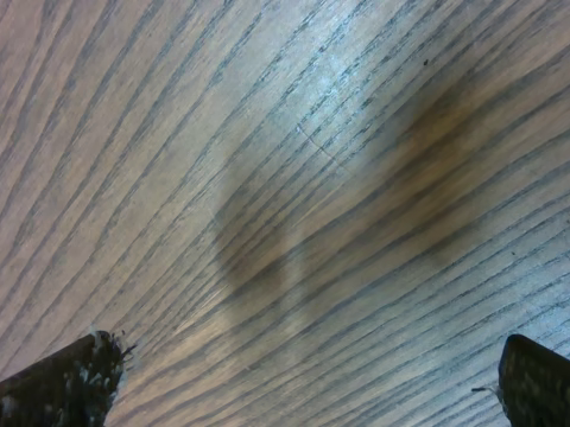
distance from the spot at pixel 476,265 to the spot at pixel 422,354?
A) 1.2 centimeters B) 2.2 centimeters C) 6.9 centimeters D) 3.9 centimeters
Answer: D
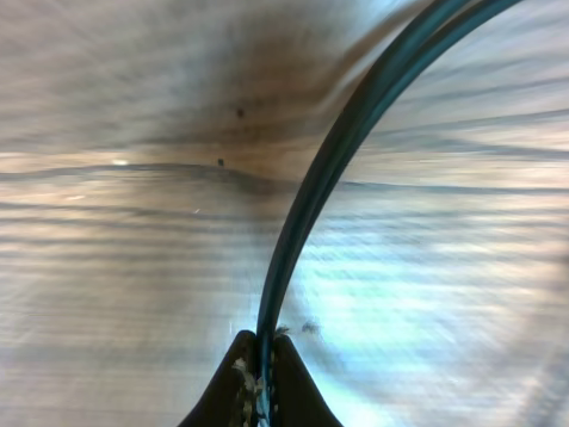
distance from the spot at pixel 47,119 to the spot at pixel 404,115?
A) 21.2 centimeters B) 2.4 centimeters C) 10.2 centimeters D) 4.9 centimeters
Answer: C
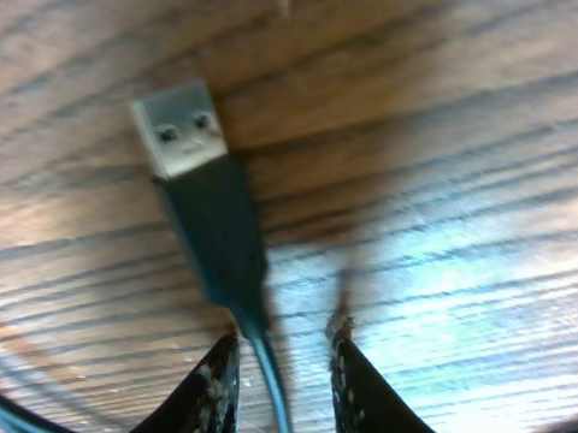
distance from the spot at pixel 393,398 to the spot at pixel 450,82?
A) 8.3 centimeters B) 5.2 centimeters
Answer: B
